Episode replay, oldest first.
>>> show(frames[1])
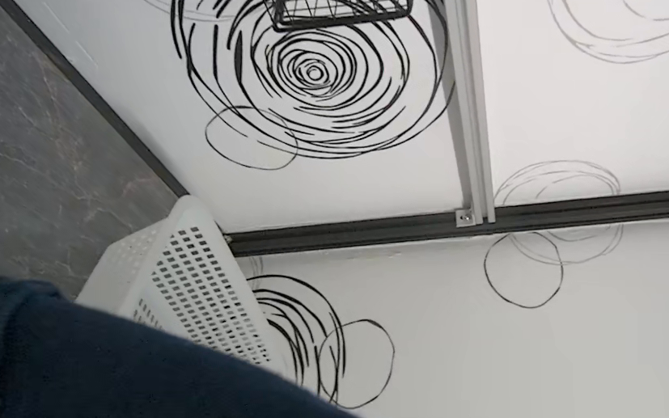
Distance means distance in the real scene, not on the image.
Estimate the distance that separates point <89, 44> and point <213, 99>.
~135mm
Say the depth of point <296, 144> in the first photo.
~727mm
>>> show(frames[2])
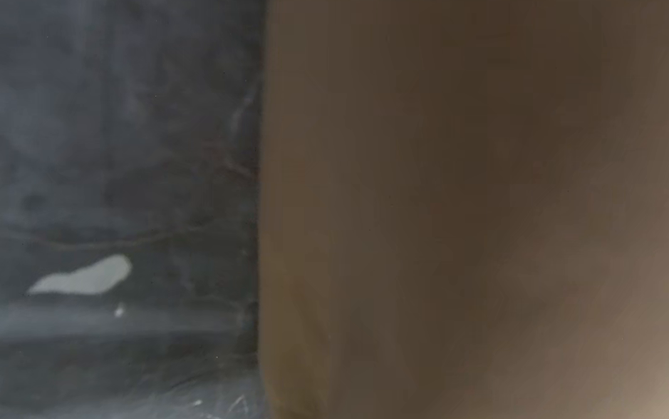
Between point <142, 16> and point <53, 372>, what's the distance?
~49mm
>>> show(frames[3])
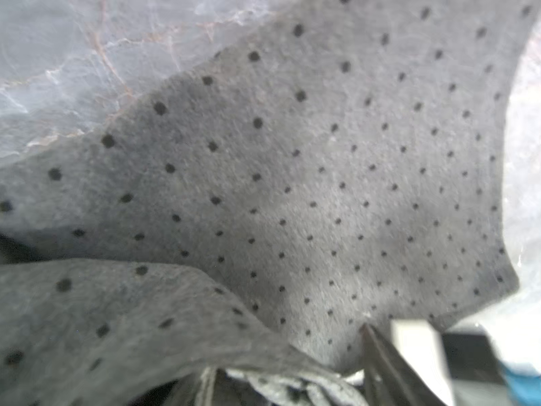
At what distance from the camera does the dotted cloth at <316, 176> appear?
~138mm
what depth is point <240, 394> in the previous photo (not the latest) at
~105mm
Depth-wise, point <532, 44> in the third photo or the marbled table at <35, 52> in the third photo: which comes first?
the marbled table at <35, 52> in the third photo
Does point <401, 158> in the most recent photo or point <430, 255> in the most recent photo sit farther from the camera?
point <430, 255> in the most recent photo
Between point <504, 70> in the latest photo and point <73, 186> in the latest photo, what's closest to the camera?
point <73, 186> in the latest photo
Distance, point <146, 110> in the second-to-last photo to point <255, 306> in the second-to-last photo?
~44mm
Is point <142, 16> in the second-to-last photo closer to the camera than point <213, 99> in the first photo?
yep
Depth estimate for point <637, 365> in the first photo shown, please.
~635mm
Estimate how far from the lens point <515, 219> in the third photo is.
~192mm
